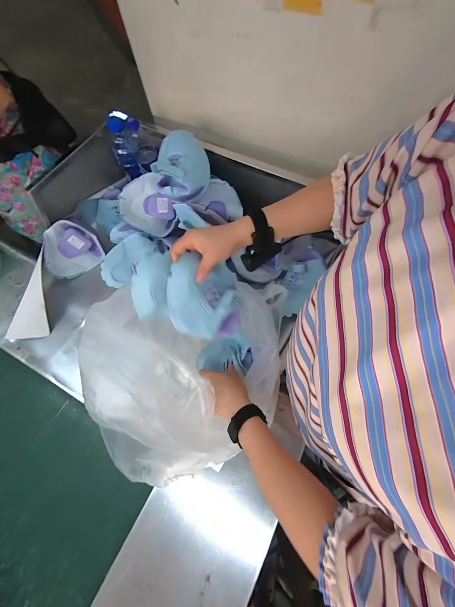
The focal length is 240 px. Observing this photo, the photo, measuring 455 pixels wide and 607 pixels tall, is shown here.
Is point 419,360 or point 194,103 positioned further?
point 194,103

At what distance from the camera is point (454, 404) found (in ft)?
0.479

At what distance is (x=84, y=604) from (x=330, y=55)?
1.061m

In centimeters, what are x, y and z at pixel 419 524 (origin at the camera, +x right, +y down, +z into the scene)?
(11.8, 13.5, 14.5)

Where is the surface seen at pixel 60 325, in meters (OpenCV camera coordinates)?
(-0.444, 0.059, 0.628)

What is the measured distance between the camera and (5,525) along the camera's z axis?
0.503 meters

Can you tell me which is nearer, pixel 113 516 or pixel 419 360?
pixel 419 360

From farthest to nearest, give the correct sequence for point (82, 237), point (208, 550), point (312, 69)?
point (82, 237)
point (208, 550)
point (312, 69)

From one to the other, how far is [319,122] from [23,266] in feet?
2.848

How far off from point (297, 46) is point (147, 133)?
39.4 cm

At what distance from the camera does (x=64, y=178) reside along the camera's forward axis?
608 mm

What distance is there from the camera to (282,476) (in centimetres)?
30.3

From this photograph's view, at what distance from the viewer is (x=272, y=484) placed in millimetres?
296

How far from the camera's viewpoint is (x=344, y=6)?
1.100 ft

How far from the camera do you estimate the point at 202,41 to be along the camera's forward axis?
473 millimetres

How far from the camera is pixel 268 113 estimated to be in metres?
0.528

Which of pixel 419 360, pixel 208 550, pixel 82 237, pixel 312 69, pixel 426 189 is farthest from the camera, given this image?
pixel 82 237

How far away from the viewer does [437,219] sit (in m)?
0.176

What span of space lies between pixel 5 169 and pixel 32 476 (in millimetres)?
709

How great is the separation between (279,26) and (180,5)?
7.60 inches

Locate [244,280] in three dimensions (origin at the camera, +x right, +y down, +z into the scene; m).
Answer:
(0.038, -0.053, 0.546)

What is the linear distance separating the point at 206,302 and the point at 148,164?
19.91 inches

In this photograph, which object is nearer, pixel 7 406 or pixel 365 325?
pixel 365 325
